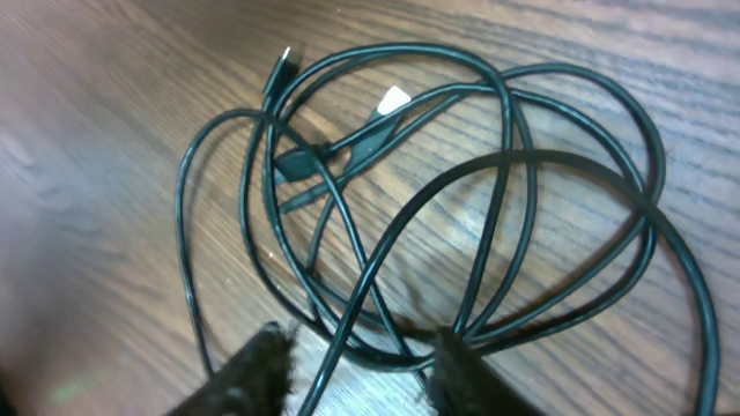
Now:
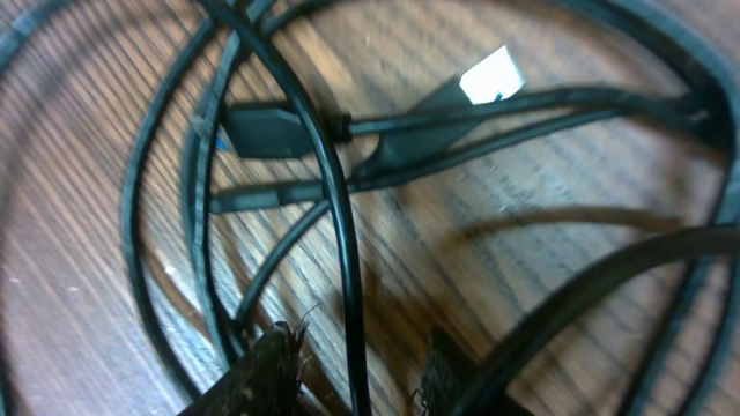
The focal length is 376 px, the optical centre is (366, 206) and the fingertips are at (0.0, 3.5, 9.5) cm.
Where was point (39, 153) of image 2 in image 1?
[198, 213]
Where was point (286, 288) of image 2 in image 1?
[329, 245]
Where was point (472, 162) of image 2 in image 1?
[401, 145]
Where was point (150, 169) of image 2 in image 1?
[250, 205]
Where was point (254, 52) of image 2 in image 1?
[282, 128]
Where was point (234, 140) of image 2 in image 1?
[282, 173]
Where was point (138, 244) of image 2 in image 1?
[253, 246]
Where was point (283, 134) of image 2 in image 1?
[302, 161]
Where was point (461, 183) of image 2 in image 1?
[399, 158]
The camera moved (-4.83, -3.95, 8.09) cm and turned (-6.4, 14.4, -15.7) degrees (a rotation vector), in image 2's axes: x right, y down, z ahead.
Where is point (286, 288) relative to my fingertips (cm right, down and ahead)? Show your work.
In image 1: (329, 245)
Lens distortion: small
Corrected for the turn = (329, 245) rotated by (6.4, -14.4, 15.7) degrees = (226, 179)
Shift in y = 179 - 288 = -109 px
Pixels from centre = 179 - 206 = -27 px
Depth = (focal length * move down - pixels from centre * move ahead) / shift = (376 * (-3.95) - (-27) * 8.09) / (-109) = (-1485.2 - (-218.43)) / (-109) = -1266.77 / (-109) = 11.6 cm
Right of the camera = (x - centre x) * depth / focal length = (286 - 366) * 11.6 / 376 = -2.5 cm
Down from the camera = (y - centre y) * depth / focal length = (288 - 206) * 11.6 / 376 = 2.5 cm
From the fingertips = (right, down, depth) - fingertips = (-2.5, 2.5, 11.6) - (0.0, 3.5, 9.5) = (-2.5, -1.0, 2.1) cm
Would closing now pinch that exact spot? no
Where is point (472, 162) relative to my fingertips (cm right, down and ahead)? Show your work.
In image 1: (401, 145)
Lens distortion: small
Corrected for the turn = (401, 145) rotated by (6.4, -14.4, 15.7) degrees = (328, 100)
Shift in x = 328 - 472 = -144 px
Pixels from centre = 328 - 366 = -38 px
Depth = (focal length * move right - pixels from centre * move ahead) / shift = (376 * (-4.83) - (-38) * 8.09) / (-144) = (-1816.08 - (-307.42)) / (-144) = -1508.66 / (-144) = 10.5 cm
Right of the camera = (x - centre x) * depth / focal length = (472 - 366) * 10.5 / 376 = 3.0 cm
Down from the camera = (y - centre y) * depth / focal length = (162 - 206) * 10.5 / 376 = -1.2 cm
From the fingertips = (right, down, depth) - fingertips = (3.0, -1.2, 10.5) - (0.0, 3.5, 9.5) = (3.0, -4.7, 1.0) cm
Would closing now pinch that exact spot? no
